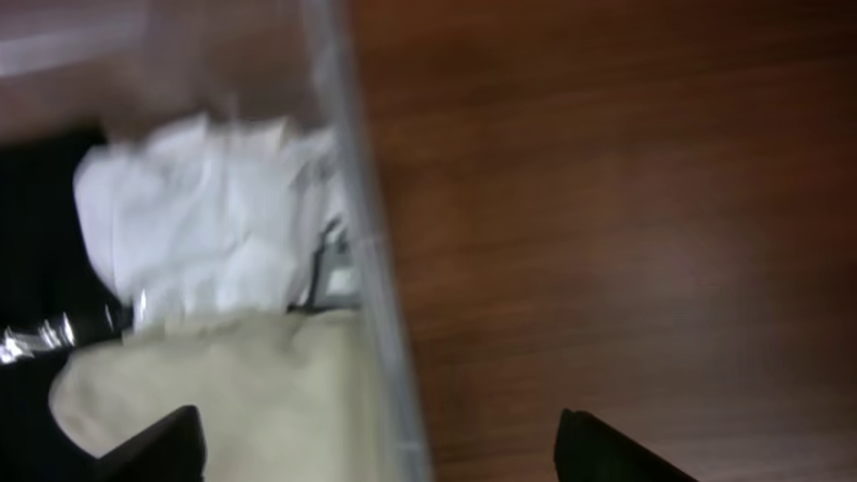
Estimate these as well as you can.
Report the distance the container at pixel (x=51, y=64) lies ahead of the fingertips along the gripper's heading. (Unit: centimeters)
28.7
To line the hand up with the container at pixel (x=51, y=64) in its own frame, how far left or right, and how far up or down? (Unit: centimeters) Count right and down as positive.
[-24.6, -6.0]
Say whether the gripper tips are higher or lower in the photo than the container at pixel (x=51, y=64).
lower
